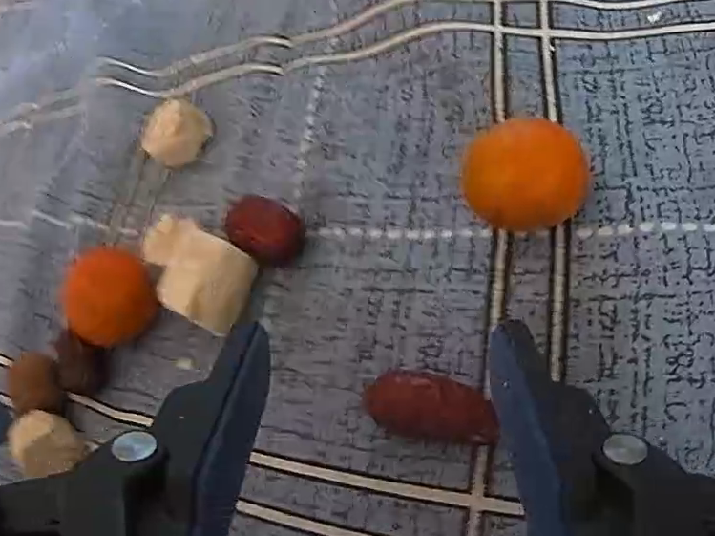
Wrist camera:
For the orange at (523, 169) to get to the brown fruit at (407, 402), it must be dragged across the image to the left.
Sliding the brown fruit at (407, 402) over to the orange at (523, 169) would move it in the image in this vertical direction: up.
